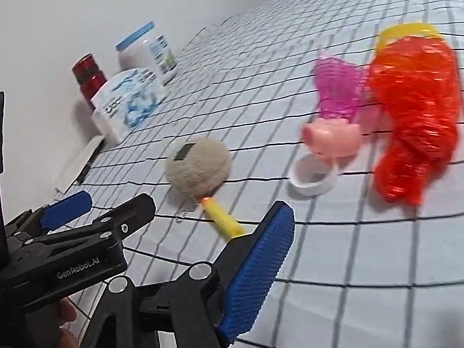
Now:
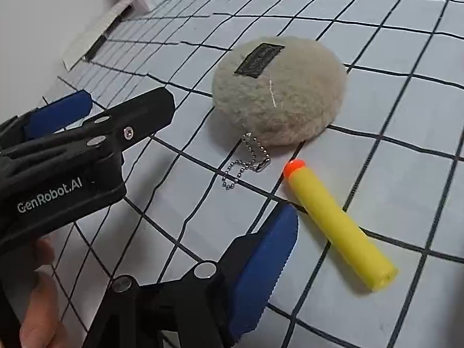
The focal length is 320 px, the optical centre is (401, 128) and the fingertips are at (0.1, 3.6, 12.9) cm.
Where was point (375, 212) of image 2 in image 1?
[242, 212]
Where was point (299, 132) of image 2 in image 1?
[207, 184]
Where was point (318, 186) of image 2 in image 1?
[217, 207]
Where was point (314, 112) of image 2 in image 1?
[211, 171]
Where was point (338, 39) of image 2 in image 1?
[233, 137]
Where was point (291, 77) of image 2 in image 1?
[198, 156]
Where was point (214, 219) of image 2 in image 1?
[172, 239]
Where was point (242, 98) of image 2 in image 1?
[177, 171]
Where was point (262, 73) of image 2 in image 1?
[185, 157]
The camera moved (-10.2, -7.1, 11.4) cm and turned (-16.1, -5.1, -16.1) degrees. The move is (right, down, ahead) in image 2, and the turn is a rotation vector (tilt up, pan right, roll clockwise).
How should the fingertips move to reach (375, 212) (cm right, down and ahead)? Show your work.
Same point in image 1: (242, 212)
Lens distortion: noticeable, but triangulation still works here
Without the rotation = (242, 212) rotated by (16.1, 5.1, 16.1) degrees = (274, 79)
Disparity in y = 79 - 212 = -133 px
Pixels from centre = 79 - 128 = -49 px
Depth = (focal length * move down - pixels from centre * move ahead) / disparity = (320 * (-7.1) - (-49) * 11.4) / (-133) = (-2272 - (-558.6)) / (-133) = -1713.4 / (-133) = 12.9 cm
Right of the camera = (x - centre x) * depth / focal length = (375 - 401) * 12.9 / 320 = -1.0 cm
Down from the camera = (y - centre y) * depth / focal length = (212 - 128) * 12.9 / 320 = 3.4 cm
Offset = (right, down, depth) - fingertips = (-1.0, 3.4, 12.9) - (0.1, 3.6, 12.9) = (-1.1, -0.2, 0.0) cm
Between the fingers? yes
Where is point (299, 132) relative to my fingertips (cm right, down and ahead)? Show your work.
Same point in image 1: (207, 184)
Lens distortion: noticeable, but triangulation still works here
Without the rotation = (207, 184) rotated by (16.1, 5.1, 16.1) degrees = (246, 44)
Disparity in y = 44 - 132 = -88 px
Pixels from centre = 44 - 128 = -84 px
Depth = (focal length * move down - pixels from centre * move ahead) / disparity = (320 * (-7.1) - (-84) * 11.4) / (-88) = (-2272 - (-957.6)) / (-88) = -1314.4 / (-88) = 14.9 cm
Right of the camera: about -4.9 cm
Down from the camera: about 0.2 cm
Offset = (right, down, depth) - fingertips = (-4.9, 0.2, 14.9) - (0.1, 3.6, 12.9) = (-5.0, -3.4, 2.0) cm
Between the fingers? no
